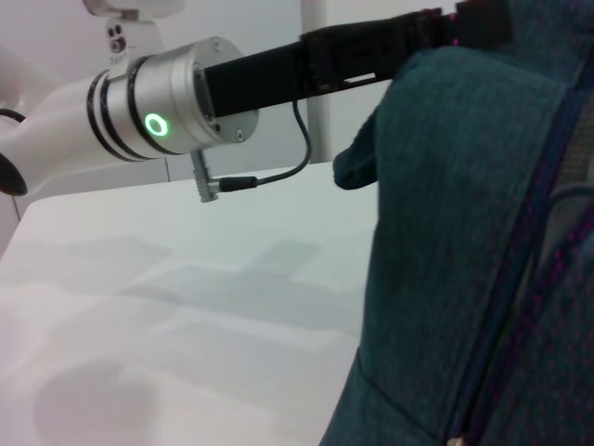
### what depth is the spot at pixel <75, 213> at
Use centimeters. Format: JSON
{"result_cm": 60.8}

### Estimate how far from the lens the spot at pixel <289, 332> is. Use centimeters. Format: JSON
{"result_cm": 40.0}

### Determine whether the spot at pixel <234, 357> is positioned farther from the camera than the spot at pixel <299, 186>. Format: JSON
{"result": false}

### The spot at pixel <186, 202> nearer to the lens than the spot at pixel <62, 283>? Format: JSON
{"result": false}

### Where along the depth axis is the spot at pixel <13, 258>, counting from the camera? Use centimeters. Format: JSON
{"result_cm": 51.0}

